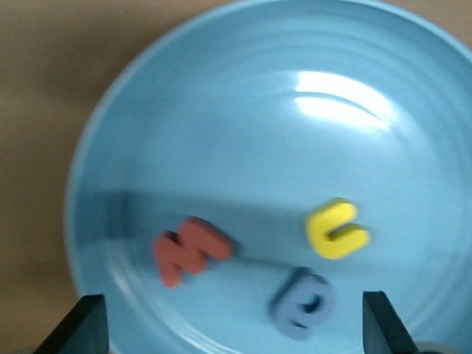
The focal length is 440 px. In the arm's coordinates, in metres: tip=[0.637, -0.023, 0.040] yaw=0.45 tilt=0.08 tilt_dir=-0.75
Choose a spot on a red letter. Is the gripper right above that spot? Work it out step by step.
Red letter: pixel (180, 251)
Spot straight below the gripper: (237, 252)
Gap right in the image ≈ -0.026 m
Gap up in the image ≈ 0.004 m
Image right, in the arm's axes = (cos(yaw), sin(yaw)) = (cos(0.45), sin(0.45)) = (0.900, 0.435)
Image up, in the arm's axes = (-sin(yaw), cos(yaw)) = (-0.435, 0.900)
Move = gap right * image right + gap up * image up = -0.026 * (0.900, 0.435) + 0.004 * (-0.435, 0.900) = (-0.025, -0.008) m
Goal = tip + move = (0.637, -0.023) + (-0.025, -0.008) = (0.612, -0.031) m
Distance to move = sqrt((-0.025)^2 + (-0.008)^2) = 0.026 m
Lined up (within 0.02 m)? 0.026 >= 0.02, so no
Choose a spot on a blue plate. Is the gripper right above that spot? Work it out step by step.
Blue plate: pixel (280, 105)
Spot straight below the gripper: (237, 252)
Gap right in the image ≈ 0.020 m
Gap up in the image ≈ 0.068 m
Image right, in the arm's axes = (cos(yaw), sin(yaw)) = (cos(0.45), sin(0.45)) = (0.900, 0.435)
Image up, in the arm's axes = (-sin(yaw), cos(yaw)) = (-0.435, 0.900)
Move = gap right * image right + gap up * image up = 0.020 * (0.900, 0.435) + 0.068 * (-0.435, 0.900) = (-0.012, 0.070) m
Goal = tip + move = (0.637, -0.023) + (-0.012, 0.070) = (0.625, 0.047) m
Distance to move = sqrt((-0.012)^2 + 0.070^2) = 0.071 m
Lined up (within 0.02 m)? 0.071 >= 0.02, so no
